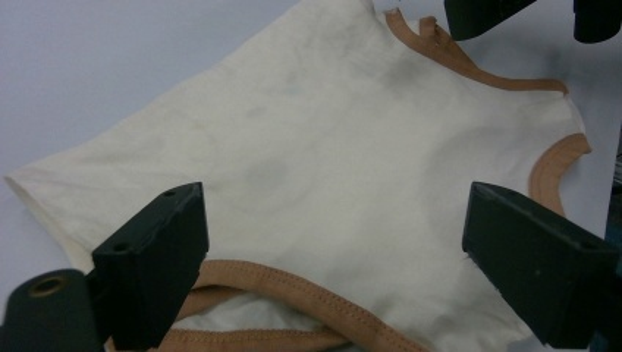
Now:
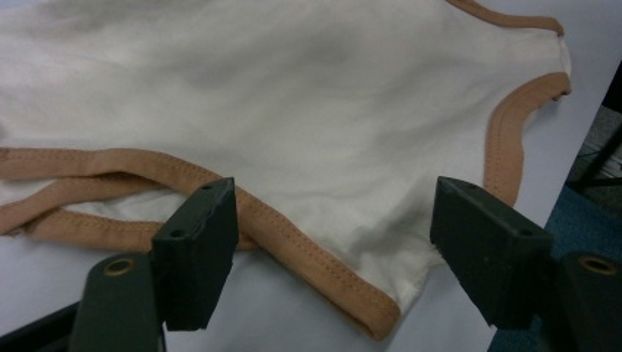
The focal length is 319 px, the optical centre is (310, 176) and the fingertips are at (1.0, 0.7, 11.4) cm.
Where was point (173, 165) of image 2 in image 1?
[259, 273]
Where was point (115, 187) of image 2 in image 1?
[206, 297]
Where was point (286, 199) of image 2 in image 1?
[366, 293]
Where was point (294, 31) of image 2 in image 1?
[331, 122]
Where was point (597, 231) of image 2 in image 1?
out of view
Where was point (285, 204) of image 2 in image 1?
[367, 299]
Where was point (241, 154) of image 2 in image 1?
[313, 252]
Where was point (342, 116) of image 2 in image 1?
[393, 201]
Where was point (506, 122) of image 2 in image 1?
[543, 190]
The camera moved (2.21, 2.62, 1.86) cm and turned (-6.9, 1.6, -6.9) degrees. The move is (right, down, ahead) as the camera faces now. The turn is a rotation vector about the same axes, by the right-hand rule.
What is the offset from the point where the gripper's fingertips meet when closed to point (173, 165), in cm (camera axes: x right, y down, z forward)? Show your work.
In image 1: (259, 273)
Lens distortion: small
With the camera's turn undone = (259, 273) rotated by (6.9, -1.6, 6.9) degrees = (243, 226)
Shift in x = 243 - 173 = 70 px
Pixels from centre = 243 - 310 = -67 px
Depth = (focal length * move right - pixels from centre * move ahead) / shift = (319 * 2.21 - (-67) * 1.86) / 70 = (704.99 - (-124.62)) / 70 = 829.61 / 70 = 11.9 cm
Right of the camera = (x - centre x) * depth / focal length = (173 - 310) * 11.9 / 319 = -5.1 cm
Down from the camera = (y - centre y) * depth / focal length = (165 - 176) * 11.9 / 319 = -0.4 cm
Offset = (right, down, depth) - fingertips = (-5.1, -0.4, 11.9) - (1.0, 0.7, 11.4) = (-6.1, -1.1, 0.5) cm
Between the fingers? no
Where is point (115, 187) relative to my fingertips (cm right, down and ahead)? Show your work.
In image 1: (206, 297)
Lens distortion: small
With the camera's turn undone = (206, 297) rotated by (6.9, -1.6, 6.9) degrees = (189, 242)
Shift in x = 189 - 115 = 74 px
Pixels from centre = 189 - 310 = -121 px
Depth = (focal length * move right - pixels from centre * move ahead) / shift = (319 * 2.21 - (-121) * 1.86) / 74 = (704.99 - (-225.06)) / 74 = 930.05 / 74 = 12.6 cm
Right of the camera = (x - centre x) * depth / focal length = (115 - 310) * 12.6 / 319 = -7.7 cm
Down from the camera = (y - centre y) * depth / focal length = (187 - 176) * 12.6 / 319 = 0.4 cm
Offset = (right, down, depth) - fingertips = (-7.7, 0.4, 12.6) - (1.0, 0.7, 11.4) = (-8.7, -0.3, 1.2) cm
Between the fingers? no
